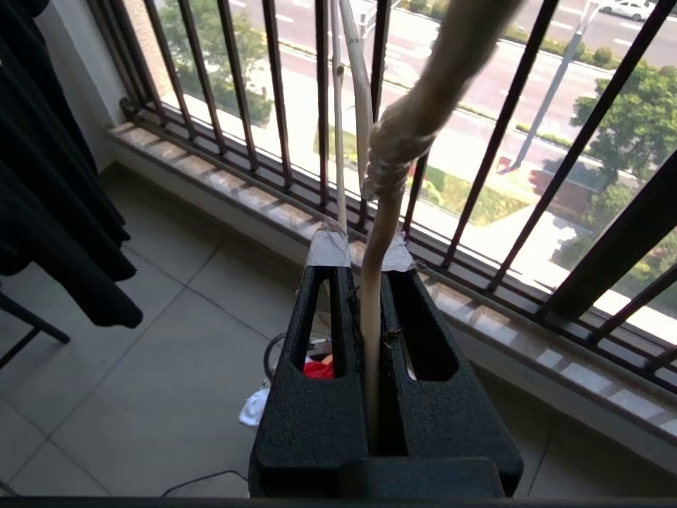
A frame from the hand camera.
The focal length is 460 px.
Q1. From the spot at pixel column 190, row 350, how far is the spot at pixel column 554, row 462? (Unit: metres) Leave out the unit.
A1. 1.1

Q2. How far does the spot at pixel column 554, row 462 lie from the point of view of this shot? (Unit: metres) Leave out the unit.
A2. 1.2

Q3. What is the depth value of the spot at pixel column 111, row 375? (Unit: metres) Leave out the unit.
A3. 1.4

Q4. From where this photo was taken, how far away is the spot at pixel column 639, row 243? (Unit: metres) Leave out the unit.
A4. 0.8

Q5. Ranking the spot at pixel column 0, row 47 and the spot at pixel column 315, row 154 by distance from the camera, which comes out farther?
A5. spot at pixel column 315, row 154

